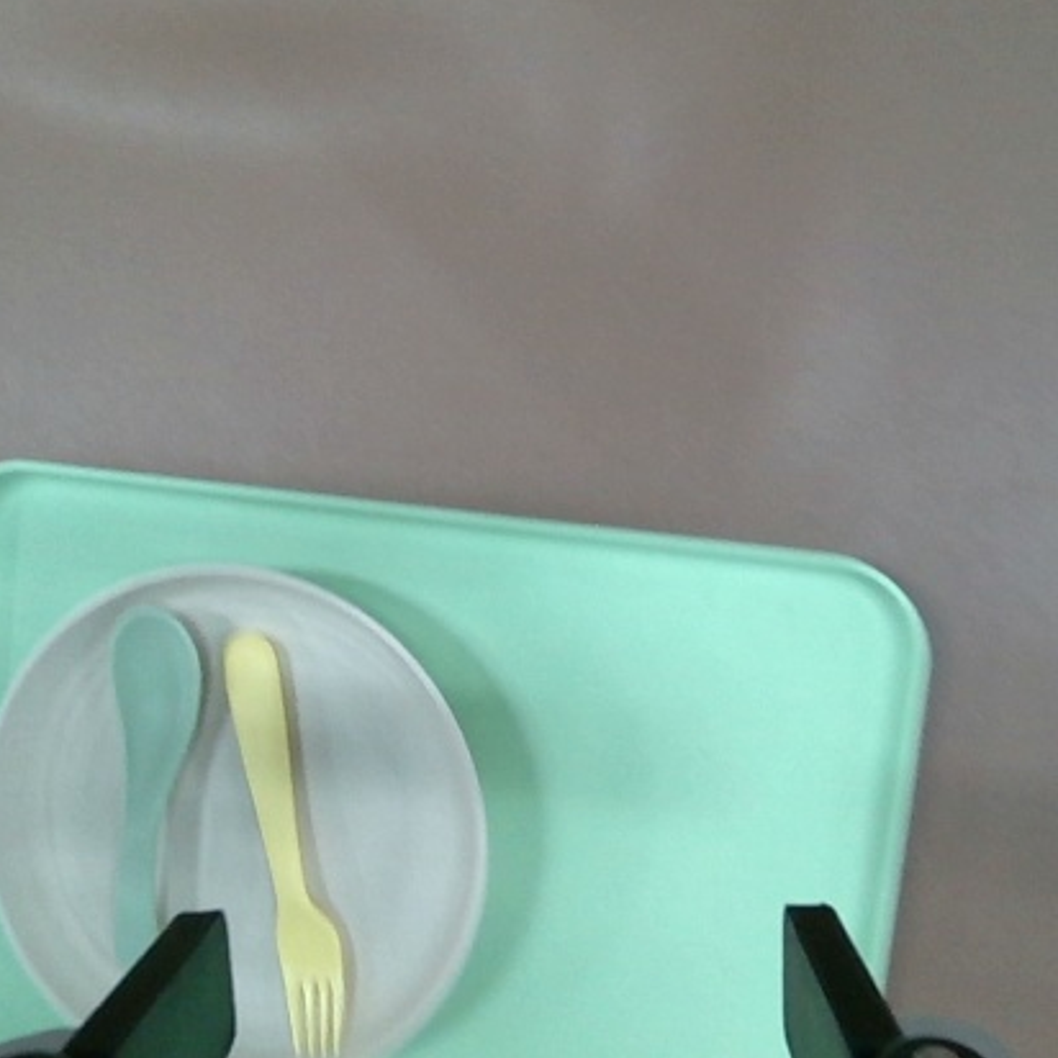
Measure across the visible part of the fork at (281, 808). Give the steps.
Actual size ≈ 16.5 cm
Opposite edges: (248, 630), (329, 1057)
Size in pixels = √((329 - 248)² + (1057 - 630)²) = 435 px
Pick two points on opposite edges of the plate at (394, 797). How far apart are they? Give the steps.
Actual size ≈ 20.1 cm
Opposite edges: (0, 709), (473, 934)
Size in pixels = √((473 - 0)² + (934 - 709)²) = 524 px
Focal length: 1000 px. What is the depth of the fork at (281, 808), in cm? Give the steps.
Depth = focal length × actual size / size in pixels = 1000 × 16.5 / 435 = 37.9 cm
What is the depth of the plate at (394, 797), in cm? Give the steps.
Depth = focal length × actual size / size in pixels = 1000 × 20.1 / 524 = 38.4 cm
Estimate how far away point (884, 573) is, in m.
0.352
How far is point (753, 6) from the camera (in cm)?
34.9
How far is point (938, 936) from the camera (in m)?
0.357
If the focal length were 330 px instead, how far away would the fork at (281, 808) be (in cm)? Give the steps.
Depth = focal length × actual size / size in pixels = 330 × 16.5 / 435 = 12.5 cm
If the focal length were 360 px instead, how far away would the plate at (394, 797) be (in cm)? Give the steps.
Depth = focal length × actual size / size in pixels = 360 × 20.1 / 524 = 13.8 cm
